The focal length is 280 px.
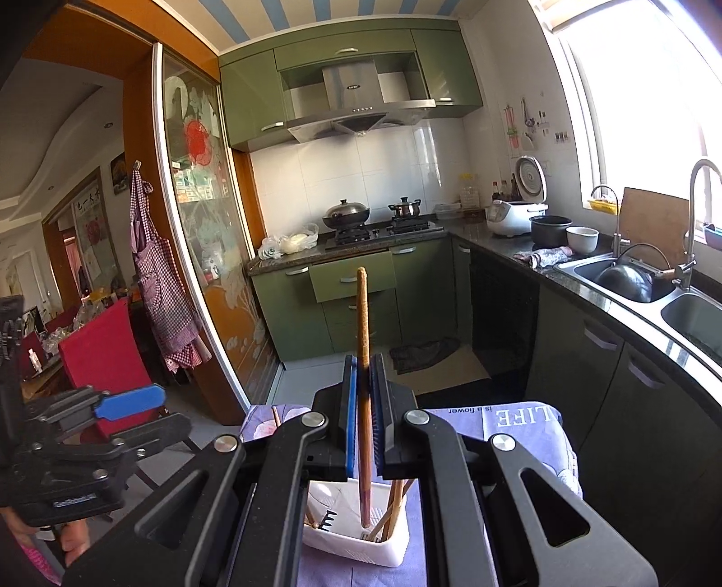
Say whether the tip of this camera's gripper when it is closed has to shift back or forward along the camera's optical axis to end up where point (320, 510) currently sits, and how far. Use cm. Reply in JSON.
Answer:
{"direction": "forward", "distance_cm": 8.0}

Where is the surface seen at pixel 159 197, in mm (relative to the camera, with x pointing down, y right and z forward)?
(-440, -874, 931)

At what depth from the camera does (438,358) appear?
1.764m

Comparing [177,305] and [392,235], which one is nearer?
[177,305]

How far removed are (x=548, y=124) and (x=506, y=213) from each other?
62.7 centimetres

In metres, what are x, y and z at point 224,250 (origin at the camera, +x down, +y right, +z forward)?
(-0.270, -0.759, 1.433)

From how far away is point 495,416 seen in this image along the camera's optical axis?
43.2 centimetres

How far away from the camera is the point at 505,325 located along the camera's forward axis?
110.7 cm

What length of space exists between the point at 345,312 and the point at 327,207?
2.785ft

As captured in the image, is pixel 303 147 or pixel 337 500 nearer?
pixel 337 500

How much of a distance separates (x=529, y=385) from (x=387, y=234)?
1.220m

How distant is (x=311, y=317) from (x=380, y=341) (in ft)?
1.608

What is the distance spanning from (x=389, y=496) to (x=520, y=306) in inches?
38.05

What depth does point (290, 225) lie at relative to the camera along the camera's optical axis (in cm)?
207.9

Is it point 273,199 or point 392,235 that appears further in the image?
point 273,199

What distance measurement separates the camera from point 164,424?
0.118 meters

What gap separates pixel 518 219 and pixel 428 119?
1.270m

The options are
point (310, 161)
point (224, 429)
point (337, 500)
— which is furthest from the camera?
point (310, 161)

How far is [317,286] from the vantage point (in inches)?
62.40

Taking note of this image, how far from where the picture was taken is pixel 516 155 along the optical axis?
4.590 ft

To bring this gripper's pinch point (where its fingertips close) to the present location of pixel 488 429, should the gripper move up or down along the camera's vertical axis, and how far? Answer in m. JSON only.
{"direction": "down", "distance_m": 0.194}

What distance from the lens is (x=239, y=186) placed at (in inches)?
66.43

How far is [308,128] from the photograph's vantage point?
60.28 inches

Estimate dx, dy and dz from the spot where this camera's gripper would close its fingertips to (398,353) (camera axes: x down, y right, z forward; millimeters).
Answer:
(349, 274, 1763)

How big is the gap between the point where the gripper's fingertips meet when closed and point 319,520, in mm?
186

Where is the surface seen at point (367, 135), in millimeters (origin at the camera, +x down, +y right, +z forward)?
(-1244, 69, 1871)

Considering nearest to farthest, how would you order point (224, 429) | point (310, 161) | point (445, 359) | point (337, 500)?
point (337, 500)
point (224, 429)
point (445, 359)
point (310, 161)
